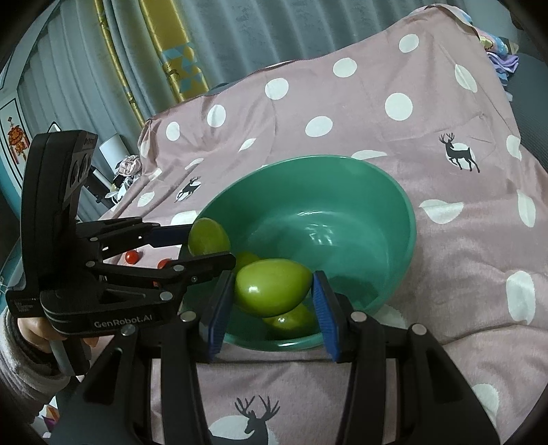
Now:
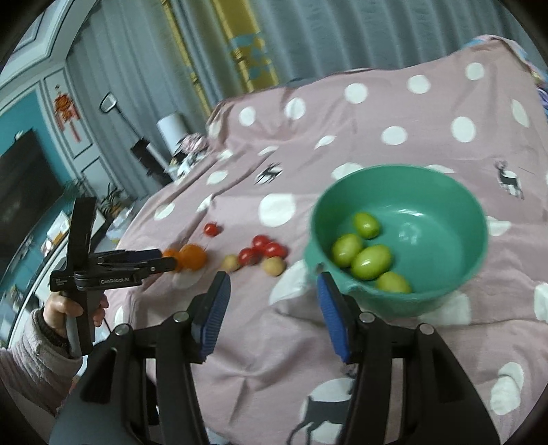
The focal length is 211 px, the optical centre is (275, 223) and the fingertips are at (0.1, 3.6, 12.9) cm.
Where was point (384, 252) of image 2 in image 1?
[284, 270]
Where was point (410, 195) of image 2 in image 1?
[319, 191]
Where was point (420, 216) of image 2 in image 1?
[335, 215]
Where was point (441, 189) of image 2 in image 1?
[355, 177]
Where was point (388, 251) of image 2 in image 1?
[295, 267]
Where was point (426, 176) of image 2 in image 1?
[336, 164]
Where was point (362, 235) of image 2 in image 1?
[262, 252]
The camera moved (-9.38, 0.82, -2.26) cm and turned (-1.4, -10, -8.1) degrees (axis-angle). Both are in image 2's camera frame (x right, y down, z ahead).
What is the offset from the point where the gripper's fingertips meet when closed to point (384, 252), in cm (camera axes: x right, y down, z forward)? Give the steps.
Match in image 1: (284, 270)
Lens distortion: too large to triangulate
Estimated depth ~ 21.3 cm
Right of the camera ~ 12.2 cm
Down from the camera ~ 3.2 cm
From the fingertips = (right, down, depth) - fingertips = (12.2, 3.2, 21.3) - (0.1, 3.6, 12.9) = (12.1, -0.4, 8.4) cm
Is that point where the fingertips would close? no
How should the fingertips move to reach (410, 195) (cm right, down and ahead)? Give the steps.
Match in image 1: (319, 191)
Lens distortion: too large to triangulate
Estimated depth ~ 25.6 cm
Right of the camera ~ 19.4 cm
Down from the camera ~ -4.1 cm
From the fingertips = (right, down, depth) - fingertips = (19.4, -4.1, 25.6) - (0.1, 3.6, 12.9) = (19.3, -7.7, 12.7) cm
Is that point where the fingertips would close? no
